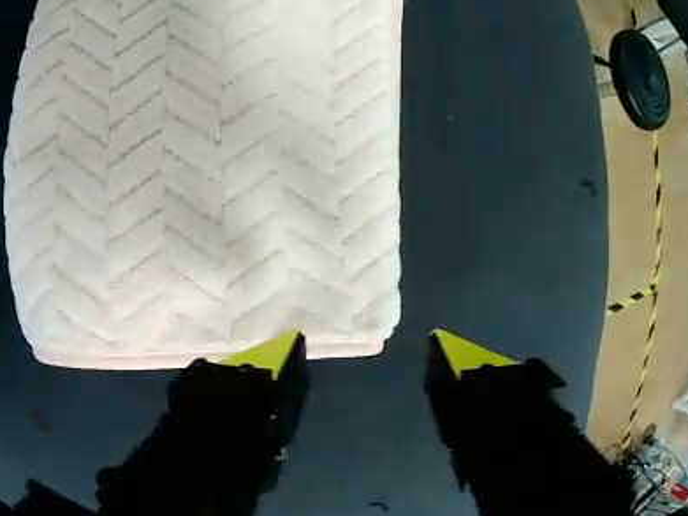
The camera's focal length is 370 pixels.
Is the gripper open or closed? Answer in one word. Open
I need to know which of pixel <109, 103> and pixel <651, 349> is farther from the camera. Pixel <651, 349>.
What distance is pixel <312, 448> from the camera at? 0.202 m.
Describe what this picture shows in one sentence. A white, chevron-patterned piece of folded cloth lies on a dark table, with two black gripper fingers with yellow tips in front of it and a tan floor with black-and-yellow tape to the right.
Camera-to-towel located at <213, 106> range? 0.158 m.
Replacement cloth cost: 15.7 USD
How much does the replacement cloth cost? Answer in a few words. 15.7 USD
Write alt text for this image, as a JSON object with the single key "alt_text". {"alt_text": "Open robot gripper with yellow tips near a white chevron-textured cloth on a dark table"}
